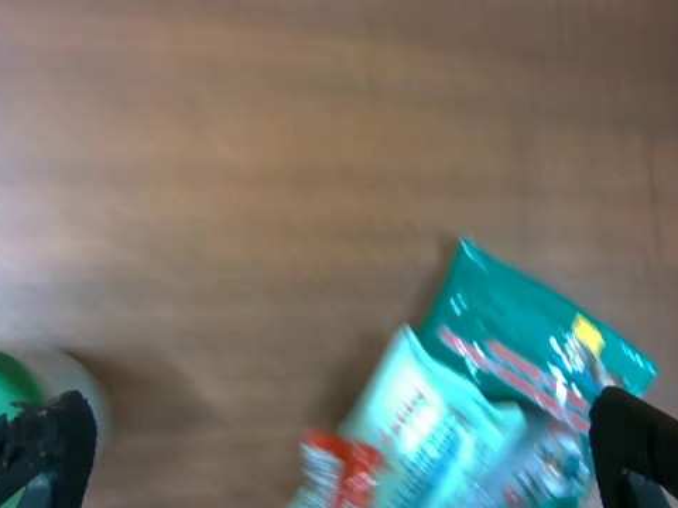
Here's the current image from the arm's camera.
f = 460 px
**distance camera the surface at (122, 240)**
approx. 24.2 centimeters

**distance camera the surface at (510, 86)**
approx. 31.5 centimeters

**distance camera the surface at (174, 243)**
approx. 24.7 centimeters

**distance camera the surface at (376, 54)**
approx. 29.8 centimeters

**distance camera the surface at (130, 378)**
approx. 22.9 centimeters

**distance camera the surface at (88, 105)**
approx. 25.4 centimeters

